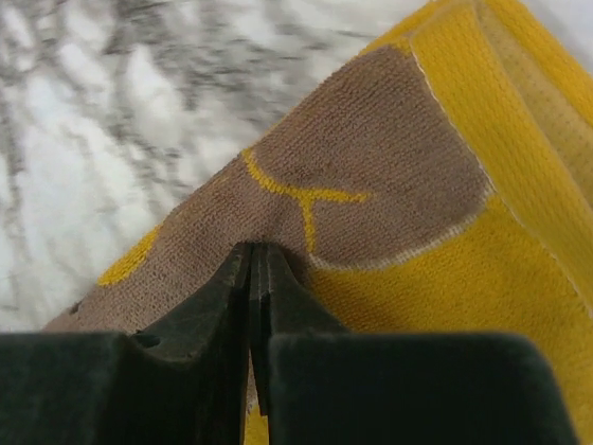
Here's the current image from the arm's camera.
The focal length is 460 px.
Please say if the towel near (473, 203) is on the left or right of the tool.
Right, no doubt.
